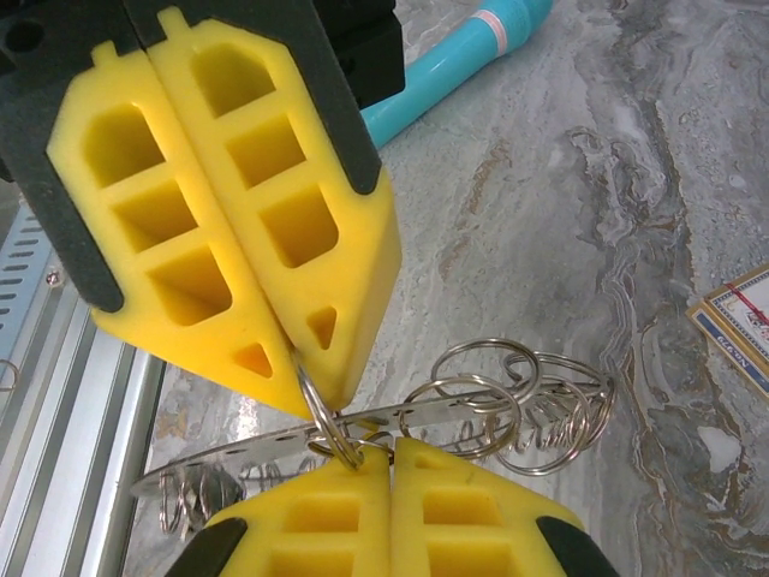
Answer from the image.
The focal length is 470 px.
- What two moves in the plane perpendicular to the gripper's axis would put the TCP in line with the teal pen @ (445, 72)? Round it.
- right 4 centimeters; up 7 centimeters
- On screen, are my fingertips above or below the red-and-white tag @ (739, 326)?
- below
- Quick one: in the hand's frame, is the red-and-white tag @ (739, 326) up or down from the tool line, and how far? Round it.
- down 5 centimeters
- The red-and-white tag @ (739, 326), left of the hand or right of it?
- right
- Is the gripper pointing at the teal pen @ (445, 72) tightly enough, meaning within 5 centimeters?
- nope
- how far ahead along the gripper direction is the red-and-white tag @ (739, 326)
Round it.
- 14 centimeters
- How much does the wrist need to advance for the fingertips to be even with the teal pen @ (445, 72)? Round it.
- 31 centimeters
